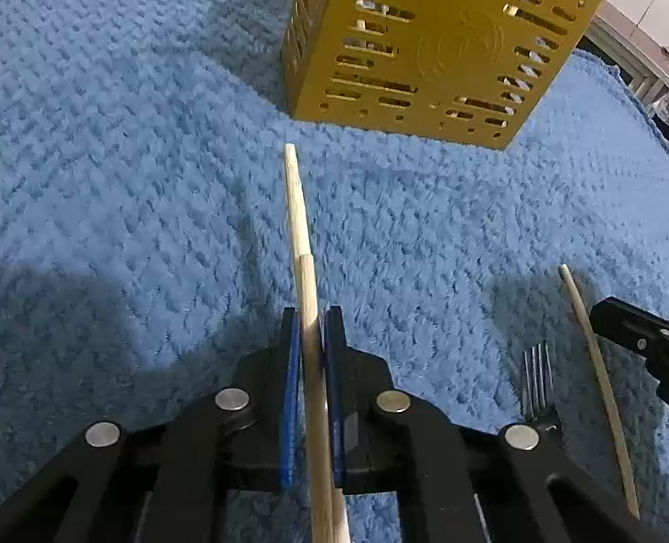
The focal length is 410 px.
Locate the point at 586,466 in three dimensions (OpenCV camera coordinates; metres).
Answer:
(0.125, 0.101, 0.163)

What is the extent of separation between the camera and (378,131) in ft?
0.756

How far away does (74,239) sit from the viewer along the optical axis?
0.472 ft

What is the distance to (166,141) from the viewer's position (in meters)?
0.180

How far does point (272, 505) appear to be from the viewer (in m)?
0.124

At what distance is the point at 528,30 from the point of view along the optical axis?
0.579 ft

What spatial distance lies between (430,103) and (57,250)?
7.97 inches

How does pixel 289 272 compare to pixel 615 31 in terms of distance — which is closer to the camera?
pixel 289 272

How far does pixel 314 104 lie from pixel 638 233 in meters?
0.279

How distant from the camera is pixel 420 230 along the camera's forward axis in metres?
0.201

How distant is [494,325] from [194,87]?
20.0 centimetres

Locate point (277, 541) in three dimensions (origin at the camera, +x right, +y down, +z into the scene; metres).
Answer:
(-0.017, 0.092, 0.118)

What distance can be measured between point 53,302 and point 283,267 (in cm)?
9.3

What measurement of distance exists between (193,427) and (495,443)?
59mm

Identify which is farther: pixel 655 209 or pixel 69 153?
pixel 655 209

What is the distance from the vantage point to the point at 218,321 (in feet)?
0.491

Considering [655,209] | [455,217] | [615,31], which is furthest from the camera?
[615,31]

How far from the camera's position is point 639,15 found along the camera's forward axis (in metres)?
0.972

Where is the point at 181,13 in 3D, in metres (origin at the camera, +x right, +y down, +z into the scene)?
(-0.108, -0.179, 0.237)

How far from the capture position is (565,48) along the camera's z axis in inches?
7.46

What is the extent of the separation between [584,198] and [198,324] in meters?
0.274

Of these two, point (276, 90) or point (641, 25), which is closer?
point (276, 90)

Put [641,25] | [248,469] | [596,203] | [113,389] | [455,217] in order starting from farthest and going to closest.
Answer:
1. [641,25]
2. [596,203]
3. [455,217]
4. [113,389]
5. [248,469]
